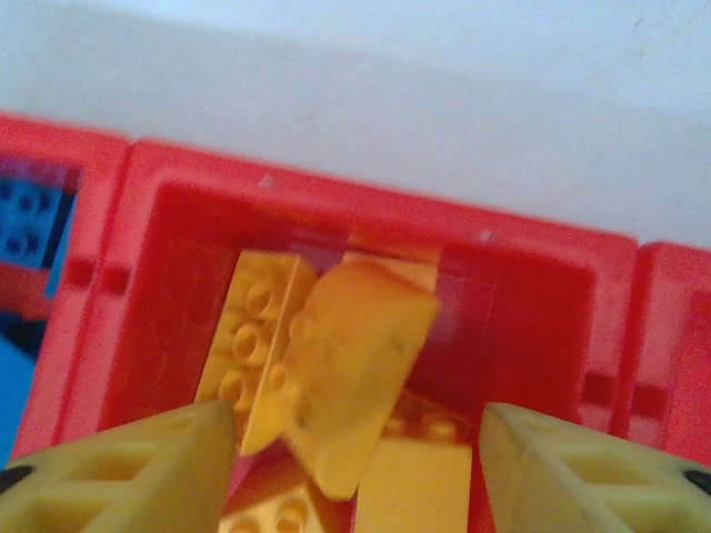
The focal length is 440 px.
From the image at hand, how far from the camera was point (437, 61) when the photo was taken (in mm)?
180

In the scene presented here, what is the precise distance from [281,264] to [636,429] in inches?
4.25

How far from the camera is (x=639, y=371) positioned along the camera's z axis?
9.2 centimetres

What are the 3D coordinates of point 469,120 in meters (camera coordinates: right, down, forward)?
(0.047, -0.059, 0.177)

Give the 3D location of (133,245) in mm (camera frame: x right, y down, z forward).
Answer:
(-51, -5, 101)

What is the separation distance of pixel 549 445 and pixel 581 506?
0.015m

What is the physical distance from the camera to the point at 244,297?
15.2 cm

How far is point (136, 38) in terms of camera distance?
0.189m

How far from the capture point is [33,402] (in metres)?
0.101

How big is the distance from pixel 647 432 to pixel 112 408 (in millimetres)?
119

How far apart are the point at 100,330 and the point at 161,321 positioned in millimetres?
17

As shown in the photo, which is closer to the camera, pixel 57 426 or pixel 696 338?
pixel 57 426

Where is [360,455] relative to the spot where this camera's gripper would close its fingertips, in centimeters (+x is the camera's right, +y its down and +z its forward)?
(0.1, 2.0, 3.0)

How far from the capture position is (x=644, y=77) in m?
0.174

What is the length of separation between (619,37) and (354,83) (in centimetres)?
10.9

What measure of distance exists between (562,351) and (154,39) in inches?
7.87

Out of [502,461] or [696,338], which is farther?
[696,338]

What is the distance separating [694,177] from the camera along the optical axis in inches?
6.70

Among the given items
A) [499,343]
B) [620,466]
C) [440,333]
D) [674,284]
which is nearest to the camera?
[620,466]

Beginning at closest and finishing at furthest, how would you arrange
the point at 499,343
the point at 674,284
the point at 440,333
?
1. the point at 674,284
2. the point at 499,343
3. the point at 440,333

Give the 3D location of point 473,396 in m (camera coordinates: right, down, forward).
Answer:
(0.045, 0.049, 0.165)

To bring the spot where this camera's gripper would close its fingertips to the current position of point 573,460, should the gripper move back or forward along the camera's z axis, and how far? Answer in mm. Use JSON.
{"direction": "back", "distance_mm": 23}

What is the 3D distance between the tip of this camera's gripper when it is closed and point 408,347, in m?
0.032

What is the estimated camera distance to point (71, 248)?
0.103 meters

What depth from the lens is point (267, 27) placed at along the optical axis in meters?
0.186

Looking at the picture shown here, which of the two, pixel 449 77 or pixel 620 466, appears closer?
pixel 620 466

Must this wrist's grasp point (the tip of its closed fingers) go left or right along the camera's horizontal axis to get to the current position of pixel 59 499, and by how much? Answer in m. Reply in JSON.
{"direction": "left", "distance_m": 0.041}
